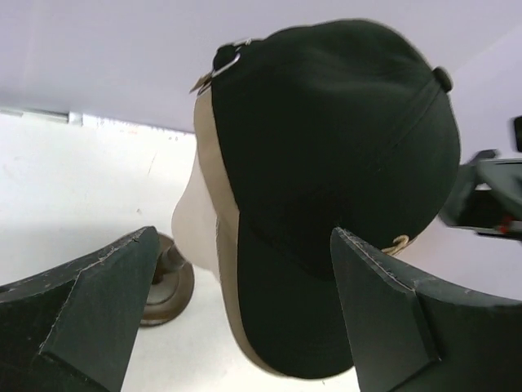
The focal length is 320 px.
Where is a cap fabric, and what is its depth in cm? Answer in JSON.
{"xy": [325, 126], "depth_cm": 17.7}
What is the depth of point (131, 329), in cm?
12.0
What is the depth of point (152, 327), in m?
0.487
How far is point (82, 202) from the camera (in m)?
0.511
